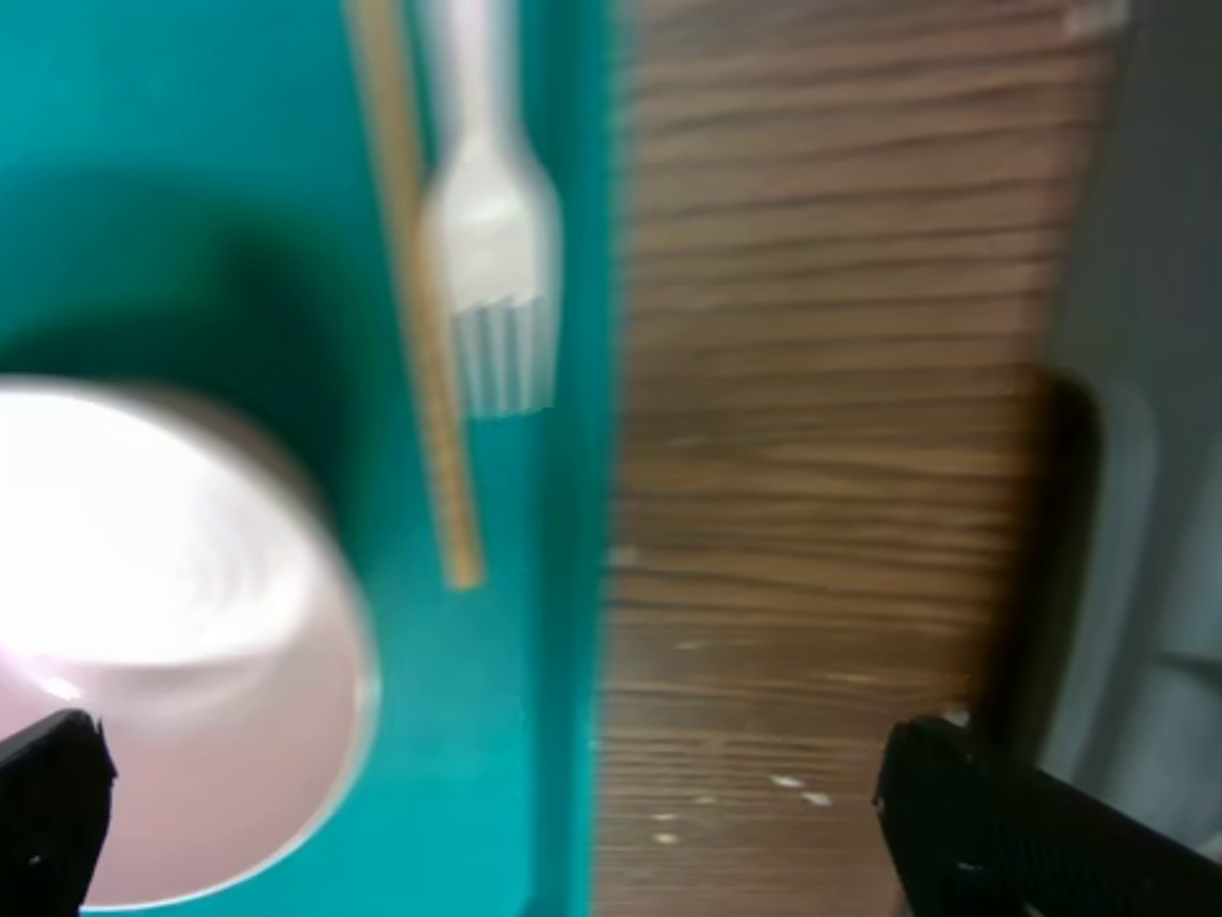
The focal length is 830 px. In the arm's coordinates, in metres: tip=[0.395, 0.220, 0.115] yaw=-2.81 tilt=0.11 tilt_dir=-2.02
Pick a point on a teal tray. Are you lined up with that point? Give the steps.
Teal tray: pixel (39, 187)
Going straight down, the gripper lands at: (461, 451)
Gap right in the picture ~ -0.088 m
Gap up in the picture ~ 0.059 m
Picture right, in the arm's axes = (cos(yaw), sin(yaw)) = (cos(-2.81), sin(-2.81)) = (-0.946, -0.326)
Picture up, in the arm's axes = (-sin(yaw), cos(yaw)) = (0.326, -0.946)
Move = gap right * picture right + gap up * picture up = -0.088 * (-0.946, -0.326) + 0.059 * (0.326, -0.946) = (0.102, -0.027) m
New position = tip + move = (0.395, 0.220) + (0.102, -0.027) = (0.497, 0.193) m
Length of the move = sqrt(0.102**2 + (-0.027)**2) = 0.106 m
Lined up (within 0.02 m)? 0.106 >= 0.02, so no
